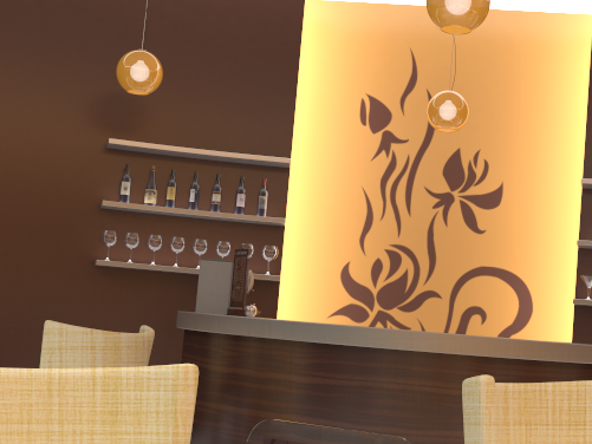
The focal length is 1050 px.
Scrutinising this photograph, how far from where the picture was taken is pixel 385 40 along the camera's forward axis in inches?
345

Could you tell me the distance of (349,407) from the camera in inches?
208

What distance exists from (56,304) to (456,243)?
3.16 m

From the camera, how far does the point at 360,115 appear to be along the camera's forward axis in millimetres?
8727

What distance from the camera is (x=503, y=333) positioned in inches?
329

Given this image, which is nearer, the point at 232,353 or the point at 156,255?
the point at 232,353

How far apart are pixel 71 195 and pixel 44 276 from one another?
0.62 meters

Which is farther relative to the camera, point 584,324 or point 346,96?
point 346,96

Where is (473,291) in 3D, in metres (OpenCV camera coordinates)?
(1.44, 0.56, 8.43)

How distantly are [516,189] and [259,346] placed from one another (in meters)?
3.62

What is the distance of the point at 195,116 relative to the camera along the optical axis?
7965 mm

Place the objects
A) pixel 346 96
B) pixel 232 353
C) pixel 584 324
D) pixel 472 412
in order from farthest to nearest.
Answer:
pixel 346 96 > pixel 584 324 > pixel 232 353 > pixel 472 412

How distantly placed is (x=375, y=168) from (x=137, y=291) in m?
2.23

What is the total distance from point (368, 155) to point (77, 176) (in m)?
2.38

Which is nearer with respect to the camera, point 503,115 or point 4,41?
point 4,41

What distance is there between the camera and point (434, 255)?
851 centimetres

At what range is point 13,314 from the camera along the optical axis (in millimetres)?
7554

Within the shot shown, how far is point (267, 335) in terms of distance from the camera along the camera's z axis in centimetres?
549

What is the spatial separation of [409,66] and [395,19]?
42cm

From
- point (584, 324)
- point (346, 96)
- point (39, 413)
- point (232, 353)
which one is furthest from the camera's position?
point (346, 96)

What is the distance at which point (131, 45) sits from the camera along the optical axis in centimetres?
791

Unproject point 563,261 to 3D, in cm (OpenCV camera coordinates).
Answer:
(216, 32, 834)

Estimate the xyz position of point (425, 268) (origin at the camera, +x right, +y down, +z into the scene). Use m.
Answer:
(1.06, 0.38, 8.51)
